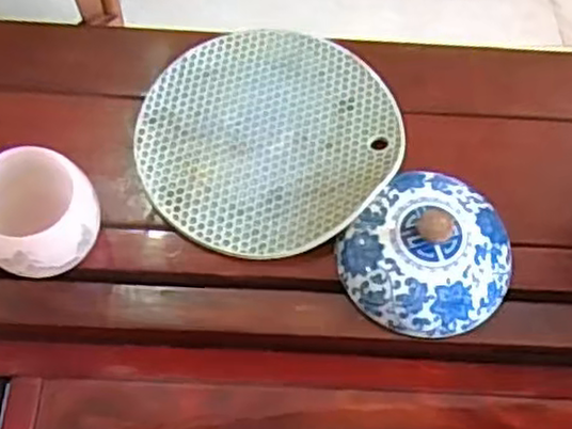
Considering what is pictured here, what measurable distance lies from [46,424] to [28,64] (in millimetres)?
236

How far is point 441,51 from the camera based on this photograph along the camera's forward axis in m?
0.52

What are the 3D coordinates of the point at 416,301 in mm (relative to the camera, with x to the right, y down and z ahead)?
(70, 47, 404)

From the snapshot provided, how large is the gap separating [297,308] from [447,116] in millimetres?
161

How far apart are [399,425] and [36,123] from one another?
306 mm

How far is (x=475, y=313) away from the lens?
411 millimetres

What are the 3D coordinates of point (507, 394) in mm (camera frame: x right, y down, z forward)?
(131, 107, 445)

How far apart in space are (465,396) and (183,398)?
16.5cm

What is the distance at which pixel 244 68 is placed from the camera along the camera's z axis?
1.606 feet

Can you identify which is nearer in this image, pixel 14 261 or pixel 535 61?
pixel 14 261

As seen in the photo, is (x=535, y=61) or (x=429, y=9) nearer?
(x=535, y=61)

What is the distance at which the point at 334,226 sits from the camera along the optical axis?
1.402ft

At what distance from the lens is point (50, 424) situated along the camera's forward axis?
413 millimetres

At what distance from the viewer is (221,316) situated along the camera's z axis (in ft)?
1.39

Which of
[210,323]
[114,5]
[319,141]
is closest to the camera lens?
[210,323]

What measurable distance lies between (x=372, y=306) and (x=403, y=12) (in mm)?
1247

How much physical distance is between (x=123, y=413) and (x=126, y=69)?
9.30 inches

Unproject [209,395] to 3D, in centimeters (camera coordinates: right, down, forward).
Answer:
(-4.3, 10.3, 43.1)

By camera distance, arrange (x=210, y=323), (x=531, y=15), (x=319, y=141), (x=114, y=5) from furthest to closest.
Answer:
(x=531, y=15)
(x=114, y=5)
(x=319, y=141)
(x=210, y=323)

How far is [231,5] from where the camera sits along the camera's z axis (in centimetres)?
152.3

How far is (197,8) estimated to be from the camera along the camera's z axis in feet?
4.93

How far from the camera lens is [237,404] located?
0.43 m
